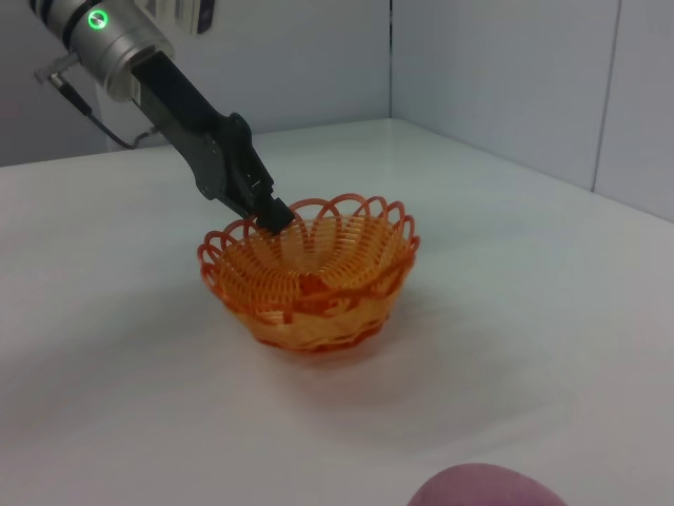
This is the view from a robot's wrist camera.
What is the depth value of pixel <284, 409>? 33.1 centimeters
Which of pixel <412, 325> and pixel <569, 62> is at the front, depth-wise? Pixel <412, 325>
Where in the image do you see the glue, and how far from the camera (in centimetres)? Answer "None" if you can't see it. None
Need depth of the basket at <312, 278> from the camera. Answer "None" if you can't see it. 43.3 centimeters
